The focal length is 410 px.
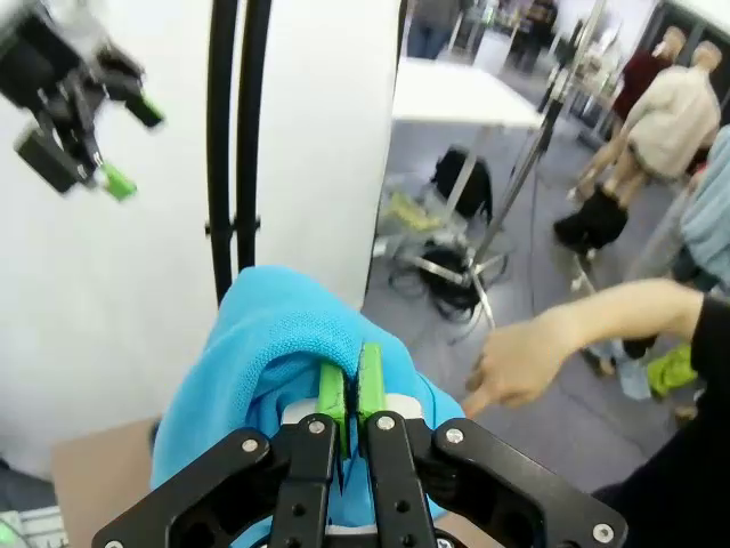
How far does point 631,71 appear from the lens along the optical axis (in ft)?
7.492

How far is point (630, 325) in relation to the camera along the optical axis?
0.409m

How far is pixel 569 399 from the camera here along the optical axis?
5.807 ft

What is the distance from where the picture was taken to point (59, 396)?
0.689 metres

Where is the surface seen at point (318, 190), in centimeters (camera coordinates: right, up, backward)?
(-12.2, 25.1, -108.4)

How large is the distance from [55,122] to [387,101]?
109.4 centimetres

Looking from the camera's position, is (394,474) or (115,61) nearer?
(394,474)

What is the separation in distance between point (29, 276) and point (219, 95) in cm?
44.6

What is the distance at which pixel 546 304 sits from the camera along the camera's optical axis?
2.167m

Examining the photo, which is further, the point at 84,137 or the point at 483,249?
the point at 483,249

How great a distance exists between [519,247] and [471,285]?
0.618 metres

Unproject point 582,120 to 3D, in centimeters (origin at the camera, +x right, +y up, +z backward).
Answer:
(257.4, 193.2, -416.7)

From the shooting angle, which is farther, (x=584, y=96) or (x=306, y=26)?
(x=584, y=96)

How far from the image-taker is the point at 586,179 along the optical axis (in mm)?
2930

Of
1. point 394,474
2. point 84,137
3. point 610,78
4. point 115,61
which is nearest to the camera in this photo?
point 394,474

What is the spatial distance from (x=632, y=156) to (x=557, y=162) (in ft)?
4.714

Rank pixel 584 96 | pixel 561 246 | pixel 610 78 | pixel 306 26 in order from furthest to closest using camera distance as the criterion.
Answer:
1. pixel 584 96
2. pixel 610 78
3. pixel 561 246
4. pixel 306 26

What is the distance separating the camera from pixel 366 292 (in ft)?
6.445

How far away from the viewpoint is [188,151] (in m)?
0.617

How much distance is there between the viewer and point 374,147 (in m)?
1.247

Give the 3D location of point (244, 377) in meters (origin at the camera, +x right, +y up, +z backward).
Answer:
(-0.038, -0.029, -0.124)

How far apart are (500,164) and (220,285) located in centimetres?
298.2

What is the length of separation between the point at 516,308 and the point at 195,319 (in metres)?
1.697
